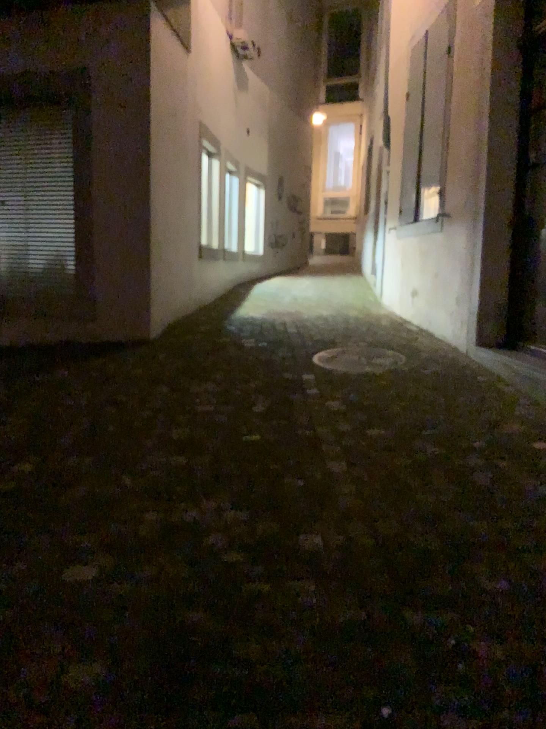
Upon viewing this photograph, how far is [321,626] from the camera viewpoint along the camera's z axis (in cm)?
173

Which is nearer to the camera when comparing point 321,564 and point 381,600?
point 381,600

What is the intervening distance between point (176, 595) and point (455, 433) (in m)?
1.79

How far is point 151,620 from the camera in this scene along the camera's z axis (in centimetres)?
173

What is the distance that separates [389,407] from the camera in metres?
3.51

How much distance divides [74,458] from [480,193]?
3386 mm

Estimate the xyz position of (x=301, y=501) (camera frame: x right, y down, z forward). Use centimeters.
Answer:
(12, 58, 244)

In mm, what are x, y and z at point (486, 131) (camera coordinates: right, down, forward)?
(1550, -1628, 4410)

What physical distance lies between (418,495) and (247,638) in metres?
1.06

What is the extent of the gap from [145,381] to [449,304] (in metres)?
2.53

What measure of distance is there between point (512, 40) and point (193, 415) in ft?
11.0

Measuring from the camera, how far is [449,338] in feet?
16.3

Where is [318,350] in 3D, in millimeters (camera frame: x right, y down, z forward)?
(368, -49, 4820)

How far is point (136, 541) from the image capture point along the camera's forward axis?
2.13 metres

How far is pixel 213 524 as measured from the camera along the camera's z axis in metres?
2.26

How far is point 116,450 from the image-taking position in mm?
2953

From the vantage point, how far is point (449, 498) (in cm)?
244

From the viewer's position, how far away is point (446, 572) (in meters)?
1.96

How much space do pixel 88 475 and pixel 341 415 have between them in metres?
1.40
